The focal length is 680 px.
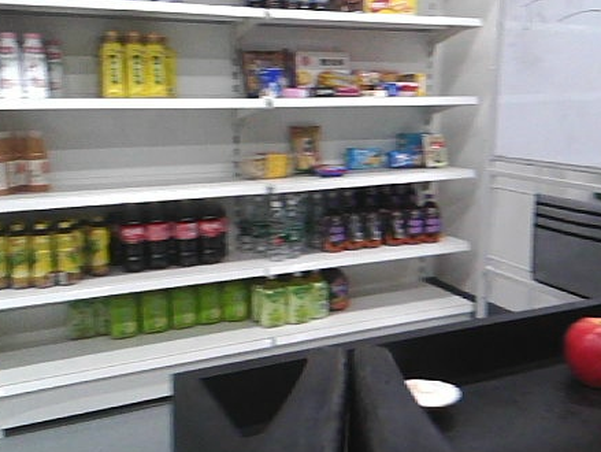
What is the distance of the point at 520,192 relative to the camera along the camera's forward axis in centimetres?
227.9

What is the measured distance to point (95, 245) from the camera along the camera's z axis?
91.27 inches

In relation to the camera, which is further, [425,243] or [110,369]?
[425,243]

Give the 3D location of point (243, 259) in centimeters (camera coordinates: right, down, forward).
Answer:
(-21.7, 12.7, 256.6)

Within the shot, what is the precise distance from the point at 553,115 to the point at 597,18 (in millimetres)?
319

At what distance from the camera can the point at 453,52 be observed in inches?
116.99

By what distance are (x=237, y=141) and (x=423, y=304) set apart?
1009 mm

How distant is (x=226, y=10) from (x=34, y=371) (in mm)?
1309

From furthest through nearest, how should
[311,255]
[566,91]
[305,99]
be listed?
[311,255]
[305,99]
[566,91]

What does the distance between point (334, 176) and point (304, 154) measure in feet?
0.551

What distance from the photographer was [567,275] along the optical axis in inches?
80.72

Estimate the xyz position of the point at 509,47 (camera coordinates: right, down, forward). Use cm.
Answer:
(69.0, -59.0, 220.2)

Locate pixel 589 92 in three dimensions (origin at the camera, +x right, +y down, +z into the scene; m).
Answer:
(0.839, -0.389, 1.929)

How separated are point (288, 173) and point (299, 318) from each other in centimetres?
55.4

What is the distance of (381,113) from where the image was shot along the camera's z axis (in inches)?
113.18

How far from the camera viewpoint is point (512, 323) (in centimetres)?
88.0

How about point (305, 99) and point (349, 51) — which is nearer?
point (305, 99)

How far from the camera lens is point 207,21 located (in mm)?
2424

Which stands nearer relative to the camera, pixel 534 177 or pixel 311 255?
pixel 534 177

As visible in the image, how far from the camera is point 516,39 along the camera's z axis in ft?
7.127

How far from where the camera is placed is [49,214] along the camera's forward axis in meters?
2.327

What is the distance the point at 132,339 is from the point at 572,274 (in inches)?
59.91

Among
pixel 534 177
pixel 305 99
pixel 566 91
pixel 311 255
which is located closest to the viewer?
pixel 566 91
